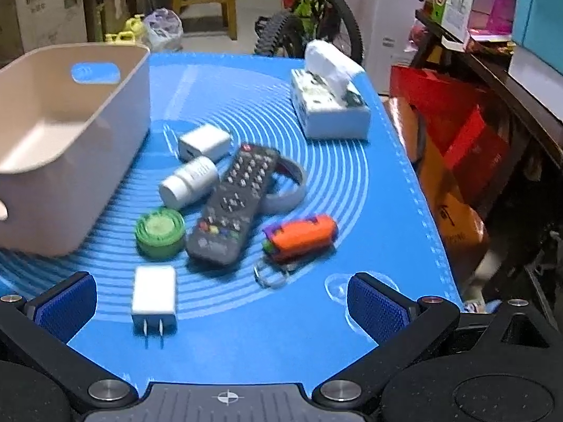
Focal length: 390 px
Any idea how far the remote at (x=233, y=205) is from the white charger at (x=153, y=293) (inches)? No need to be exact. Tell me briefly.
I'd say 5 inches.
Across, is the white charger bigger than 3 inches?
No.
How far is the remote from where the picture was taken (inches)? No need to be exact. Tell me briefly.
15 inches or so.
Let me know the depth of the white charger. Use inches. No need to be exact. Tell me briefly.
That's 12 inches.
